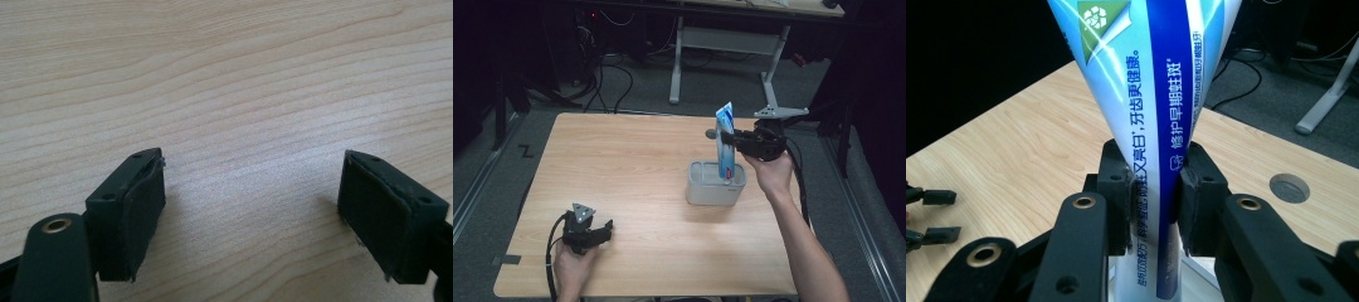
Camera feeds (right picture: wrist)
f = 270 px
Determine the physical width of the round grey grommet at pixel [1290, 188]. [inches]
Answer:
2.0 in.
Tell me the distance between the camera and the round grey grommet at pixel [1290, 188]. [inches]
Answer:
14.9 in.
